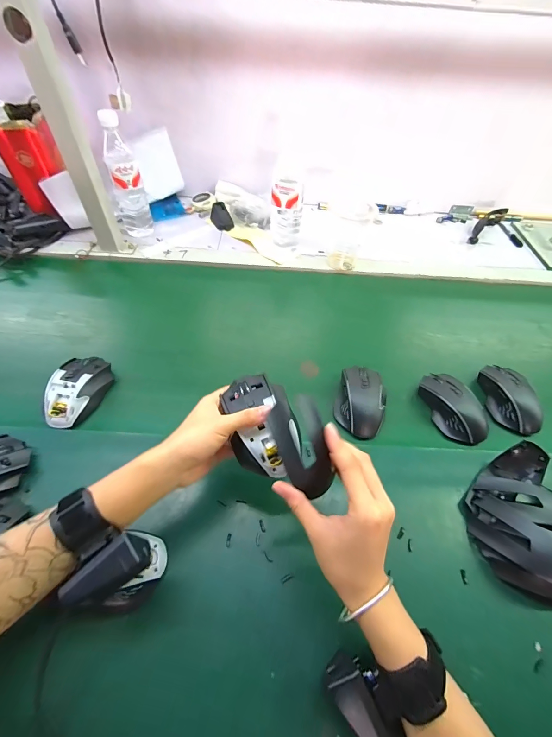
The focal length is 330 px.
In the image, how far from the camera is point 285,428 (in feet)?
0.99

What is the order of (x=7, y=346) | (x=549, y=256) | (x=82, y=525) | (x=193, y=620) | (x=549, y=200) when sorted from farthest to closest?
(x=549, y=200) → (x=549, y=256) → (x=7, y=346) → (x=193, y=620) → (x=82, y=525)

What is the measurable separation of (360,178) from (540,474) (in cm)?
78.4

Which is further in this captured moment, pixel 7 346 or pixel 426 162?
pixel 426 162

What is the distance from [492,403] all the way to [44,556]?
592 millimetres

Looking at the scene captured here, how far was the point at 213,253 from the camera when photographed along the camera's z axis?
2.388ft

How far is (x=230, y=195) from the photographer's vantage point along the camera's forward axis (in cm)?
85.9

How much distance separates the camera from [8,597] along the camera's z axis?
0.27 metres

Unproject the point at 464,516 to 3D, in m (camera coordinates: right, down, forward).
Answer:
(0.232, 0.182, 0.404)

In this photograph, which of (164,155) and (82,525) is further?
(164,155)

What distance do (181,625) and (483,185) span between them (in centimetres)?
107.1

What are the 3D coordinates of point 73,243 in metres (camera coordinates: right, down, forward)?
(-0.454, -0.281, 0.734)

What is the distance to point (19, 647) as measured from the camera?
0.33m

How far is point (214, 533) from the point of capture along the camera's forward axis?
0.38 m

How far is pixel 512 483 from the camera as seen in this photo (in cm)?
40.9

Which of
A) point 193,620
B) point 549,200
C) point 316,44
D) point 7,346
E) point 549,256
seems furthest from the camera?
point 549,200

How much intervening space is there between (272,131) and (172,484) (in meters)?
0.83

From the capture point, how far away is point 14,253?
2.146 feet

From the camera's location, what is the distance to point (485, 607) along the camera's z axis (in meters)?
0.35

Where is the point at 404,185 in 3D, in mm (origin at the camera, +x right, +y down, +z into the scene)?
(336, -479, 856)

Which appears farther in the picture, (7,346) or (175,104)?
(175,104)

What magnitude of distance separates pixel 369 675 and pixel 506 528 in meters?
0.22

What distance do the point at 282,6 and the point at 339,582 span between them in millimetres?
952
